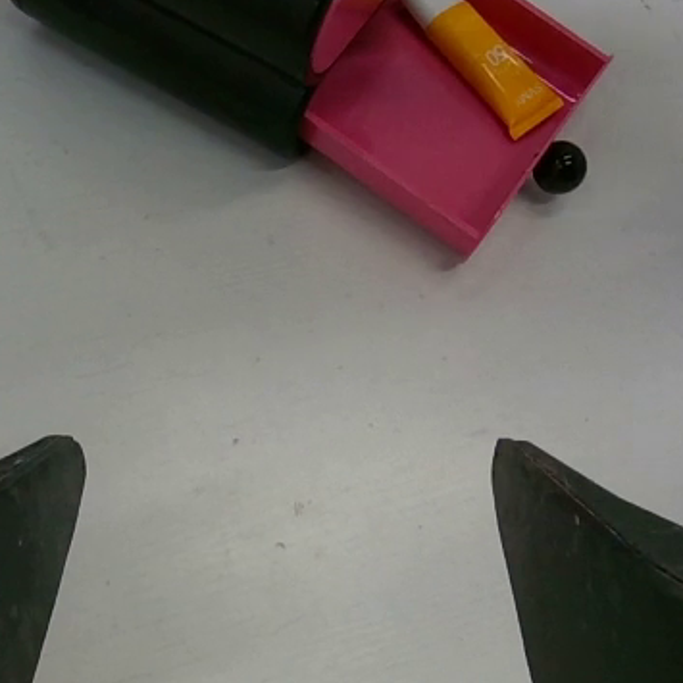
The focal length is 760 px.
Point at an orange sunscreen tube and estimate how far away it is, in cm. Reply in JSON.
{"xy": [485, 60], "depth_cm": 45.7}
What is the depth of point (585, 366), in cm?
41.5
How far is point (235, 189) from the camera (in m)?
0.43
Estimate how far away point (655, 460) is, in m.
0.40
